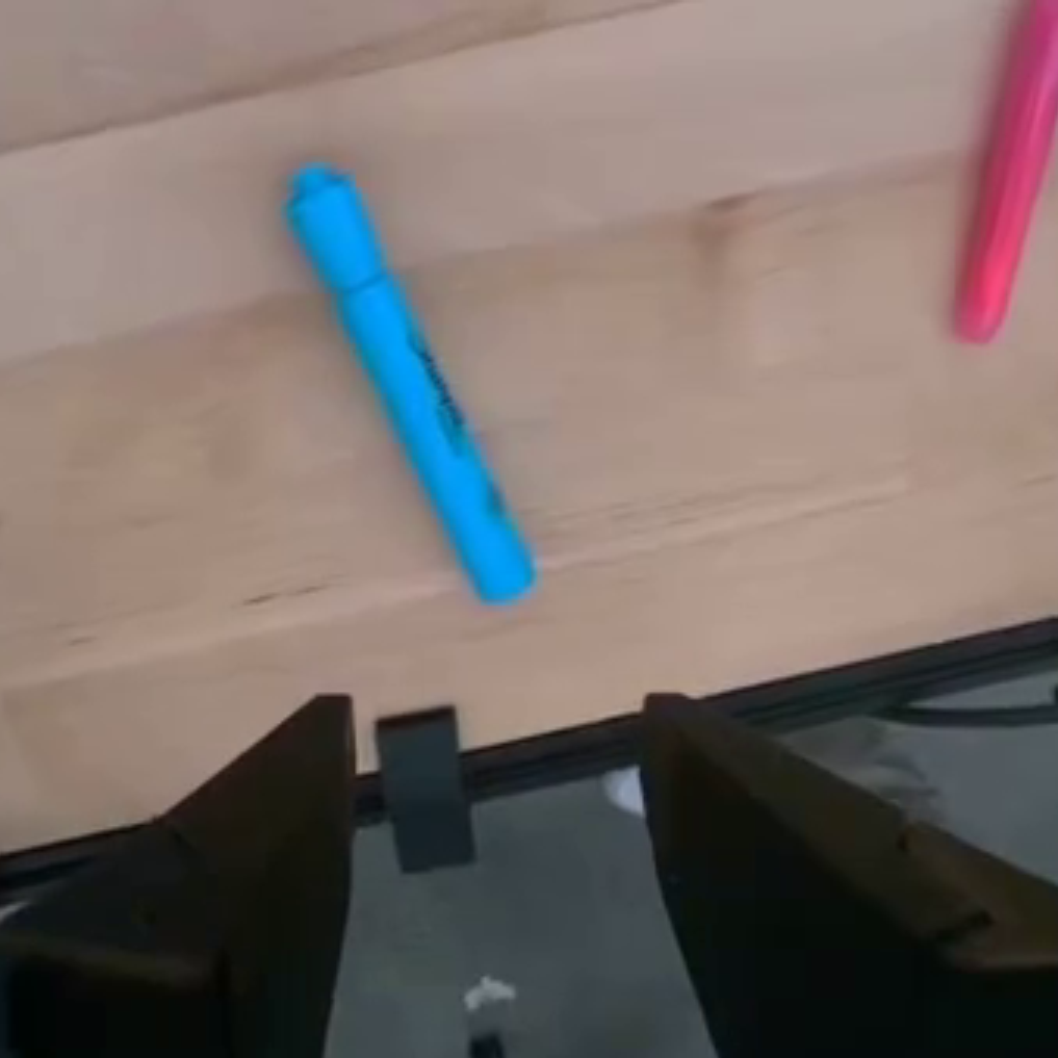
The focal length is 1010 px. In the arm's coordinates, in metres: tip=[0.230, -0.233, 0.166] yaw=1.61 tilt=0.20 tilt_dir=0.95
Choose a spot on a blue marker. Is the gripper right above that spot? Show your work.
Blue marker: pixel (326, 207)
Going straight down, the gripper lands at: (356, 357)
Error right in the image ≈ -0.006 m
Error up in the image ≈ 0.036 m
Image right, in the arm's axes = (cos(yaw), sin(yaw)) = (cos(1.61), sin(1.61)) = (-0.039, 0.999)
Image up, in the arm's axes = (-sin(yaw), cos(yaw)) = (-0.999, -0.039)
Move = error right × image right + error up × image up = -0.006 × (-0.039, 0.999) + 0.036 × (-0.999, -0.039) = (-0.036, -0.007) m
Target = tip + move = (0.230, -0.233) + (-0.036, -0.007) = (0.194, -0.240) m
Length of the move = √((-0.036)² + (-0.007)²) = 0.037 m
Lined up (within 0.02 m)? 0.037 ≥ 0.02, so no
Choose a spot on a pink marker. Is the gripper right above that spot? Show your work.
Pink marker: pixel (1034, 63)
Going straight down, the gripper lands at: (356, 357)
Error right in the image ≈ 0.169 m
Error up in the image ≈ 0.065 m
Image right, in the arm's axes = (cos(yaw), sin(yaw)) = (cos(1.61), sin(1.61)) = (-0.039, 0.999)
Image up, in the arm's axes = (-sin(yaw), cos(yaw)) = (-0.999, -0.039)
Move = error right × image right + error up × image up = 0.169 × (-0.039, 0.999) + 0.065 × (-0.999, -0.039) = (-0.072, 0.166) m
Target = tip + move = (0.230, -0.233) + (-0.072, 0.166) = (0.158, -0.067) m
Length of the move = √((-0.072)² + 0.166²) = 0.181 m
Lined up (within 0.02 m)? 0.181 ≥ 0.02, so no
